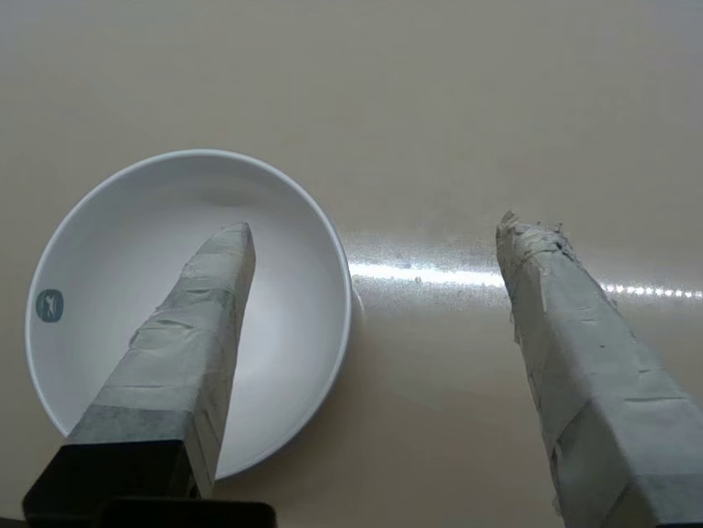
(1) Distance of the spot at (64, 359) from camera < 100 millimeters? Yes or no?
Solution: no
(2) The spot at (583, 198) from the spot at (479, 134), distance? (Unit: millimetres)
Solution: 57 millimeters
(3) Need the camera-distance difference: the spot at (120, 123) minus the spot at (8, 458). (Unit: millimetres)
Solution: 40 millimeters
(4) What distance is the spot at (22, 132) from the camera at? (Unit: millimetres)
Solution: 281 millimeters
